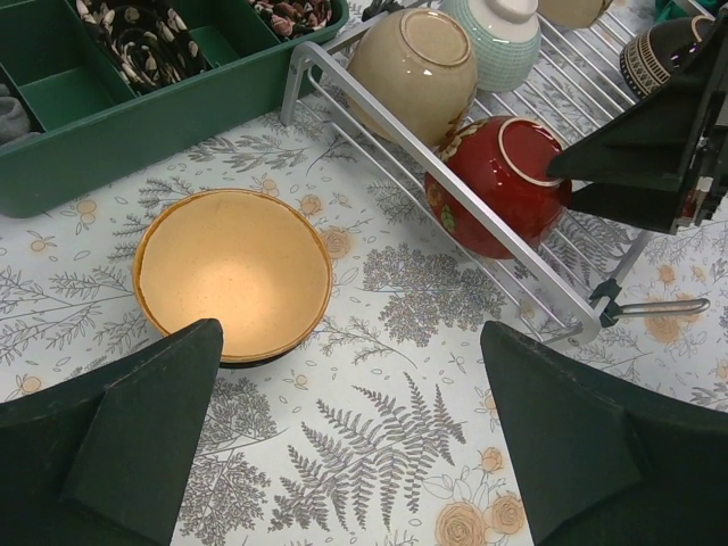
Question: Tell me how much farther the gripper must advance to line up with the red bowl located at (502, 154).
Options: 4.9 inches | 10.3 inches | 3.3 inches | 7.1 inches
Answer: 7.1 inches

Question: What is the remaining forward travel for the fingers to reach the beige flower-embossed bowl located at (231, 256)?
Options: 2.1 inches | 4.1 inches
Answer: 4.1 inches

Question: Left/right offset of the dish rack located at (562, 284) with respect to the end effector?
Options: 5.5 inches to the right | 5.5 inches to the left
Answer: 5.5 inches to the right

Question: In this picture, the beige flower-embossed bowl located at (231, 256) is left of the gripper or right?
Options: left | right
Answer: left

Question: Sideways move to line up with the red bowl located at (502, 154), please.
Options: 4.0 inches to the right | 4.0 inches to the left
Answer: 4.0 inches to the right

Question: how far do I still have to push forward to be even with the dish rack
Options: 4.2 inches | 28.8 inches | 8.0 inches | 15.1 inches
Answer: 4.2 inches

